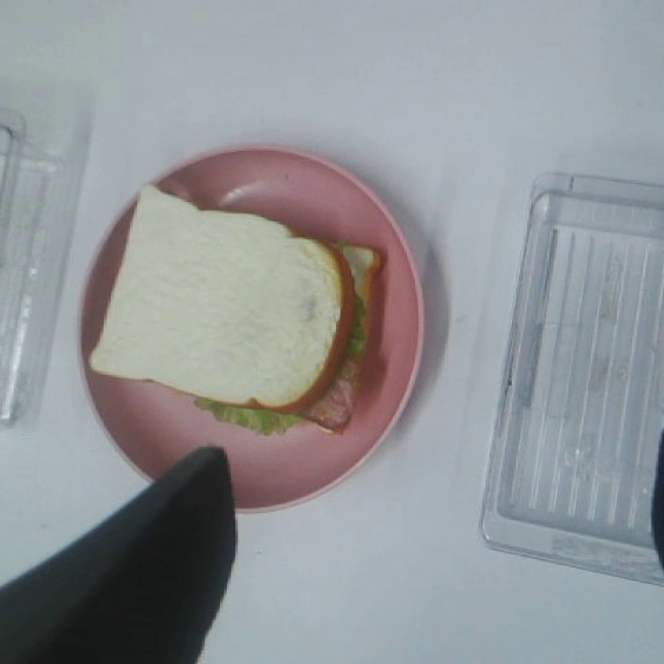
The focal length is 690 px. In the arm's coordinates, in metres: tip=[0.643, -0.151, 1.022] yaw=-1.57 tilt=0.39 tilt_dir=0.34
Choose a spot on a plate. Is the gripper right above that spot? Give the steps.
Plate: pixel (390, 417)
Spot straight below the gripper: (486, 362)
Error right in the picture ≈ -0.052 m
Error up in the picture ≈ -0.029 m
Picture right, in the arm's axes = (cos(yaw), sin(yaw)) = (cos(-1.57), sin(-1.57)) = (0.001, -1.000)
Picture up, in the arm's axes = (-sin(yaw), cos(yaw)) = (1.000, 0.001)
Move = error right × picture right + error up × picture up = -0.052 × (0.001, -1.000) + (-0.029) × (1.000, 0.001) = (-0.029, 0.052) m
New position = tip + move = (0.643, -0.151) + (-0.029, 0.052) = (0.614, -0.099) m
Length of the move = √((-0.029)² + 0.052²) = 0.060 m
Lined up (within 0.02 m)? 0.060 ≥ 0.02, so no
